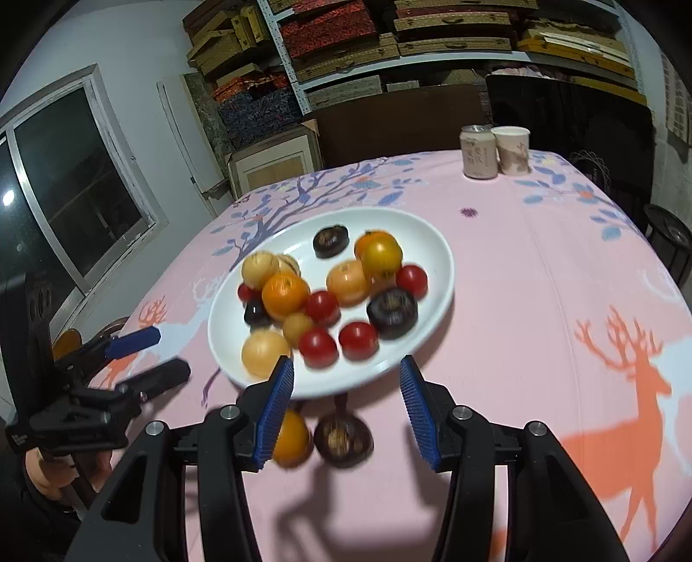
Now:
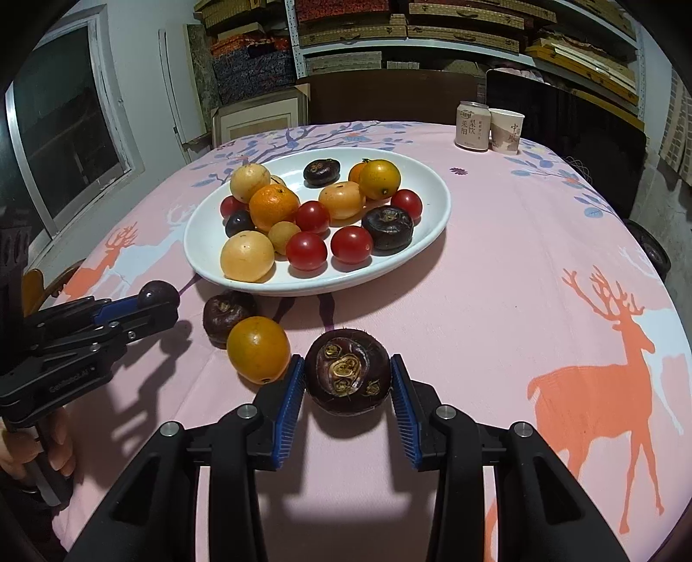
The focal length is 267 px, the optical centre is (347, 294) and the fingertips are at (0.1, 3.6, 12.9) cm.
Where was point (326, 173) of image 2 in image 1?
[334, 243]
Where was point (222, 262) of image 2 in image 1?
[243, 360]
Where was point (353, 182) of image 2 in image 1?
[358, 260]
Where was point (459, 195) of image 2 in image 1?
[468, 246]
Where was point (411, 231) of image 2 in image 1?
[415, 312]
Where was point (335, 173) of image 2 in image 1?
[344, 240]
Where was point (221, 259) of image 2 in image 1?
[242, 358]
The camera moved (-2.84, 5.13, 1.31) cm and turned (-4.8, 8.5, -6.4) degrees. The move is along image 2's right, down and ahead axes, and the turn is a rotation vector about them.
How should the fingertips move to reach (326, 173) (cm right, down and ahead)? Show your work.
Same point in image 1: (334, 243)
Lens distortion: too large to triangulate
Depth ≈ 28.9 cm
Right of the camera ≈ -2.5 cm
Down from the camera ≈ -14.3 cm
From the fingertips = (right, down, depth) − fingertips = (-2.5, -14.3, 28.9) − (0.1, 3.6, 12.9) = (-2.6, -17.9, 16.0) cm
Would closing now pinch that exact spot? no
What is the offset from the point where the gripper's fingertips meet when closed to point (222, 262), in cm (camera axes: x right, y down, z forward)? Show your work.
Same point in image 1: (243, 360)
Lens distortion: too large to triangulate
Depth ≈ 18.3 cm
Right of the camera ≈ -9.4 cm
Down from the camera ≈ -2.4 cm
From the fingertips = (right, down, depth) − fingertips = (-9.4, -2.4, 18.3) − (0.1, 3.6, 12.9) = (-9.5, -6.0, 5.4) cm
Would closing now pinch that exact spot? no
